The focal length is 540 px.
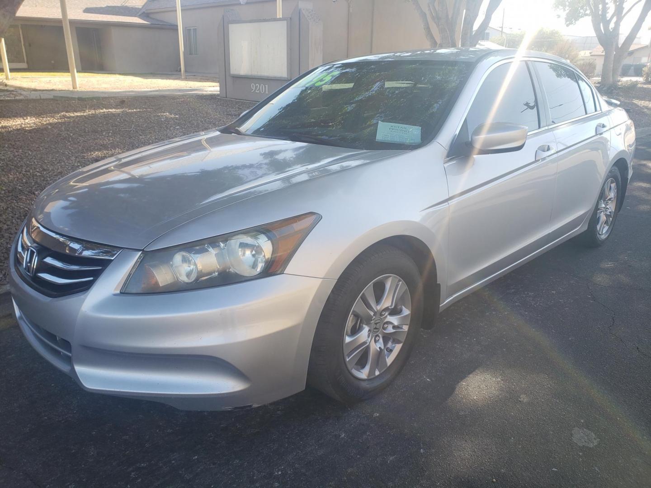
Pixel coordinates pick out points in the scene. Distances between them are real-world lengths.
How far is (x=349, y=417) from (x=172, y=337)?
1.05 m

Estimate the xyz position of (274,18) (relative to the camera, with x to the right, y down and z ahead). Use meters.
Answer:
(-1.28, -5.63, 13.60)

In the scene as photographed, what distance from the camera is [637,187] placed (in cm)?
758

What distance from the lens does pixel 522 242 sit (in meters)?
3.72

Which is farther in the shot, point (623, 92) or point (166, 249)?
point (623, 92)

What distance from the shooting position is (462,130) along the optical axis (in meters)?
3.17

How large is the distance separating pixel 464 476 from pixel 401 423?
41 cm

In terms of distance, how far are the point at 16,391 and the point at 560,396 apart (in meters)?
2.89

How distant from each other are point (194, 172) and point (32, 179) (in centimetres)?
431

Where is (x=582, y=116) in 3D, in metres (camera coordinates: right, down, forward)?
(2.09, -1.04, 4.43)

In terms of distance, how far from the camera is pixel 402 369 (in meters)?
3.02

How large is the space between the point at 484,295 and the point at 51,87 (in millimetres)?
15791

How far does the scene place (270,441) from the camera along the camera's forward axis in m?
2.53

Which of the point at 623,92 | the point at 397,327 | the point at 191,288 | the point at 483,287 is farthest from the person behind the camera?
the point at 623,92

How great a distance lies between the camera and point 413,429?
2607 mm

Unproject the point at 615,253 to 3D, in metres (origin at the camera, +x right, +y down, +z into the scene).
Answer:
(2.68, 0.09, 5.02)

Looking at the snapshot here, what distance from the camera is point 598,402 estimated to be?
9.25ft

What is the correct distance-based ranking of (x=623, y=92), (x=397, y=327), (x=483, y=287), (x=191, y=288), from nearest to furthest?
1. (x=191, y=288)
2. (x=397, y=327)
3. (x=483, y=287)
4. (x=623, y=92)

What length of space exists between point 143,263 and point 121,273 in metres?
0.09

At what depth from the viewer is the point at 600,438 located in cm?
253

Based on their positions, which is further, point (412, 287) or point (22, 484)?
point (412, 287)

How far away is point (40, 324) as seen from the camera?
240 centimetres
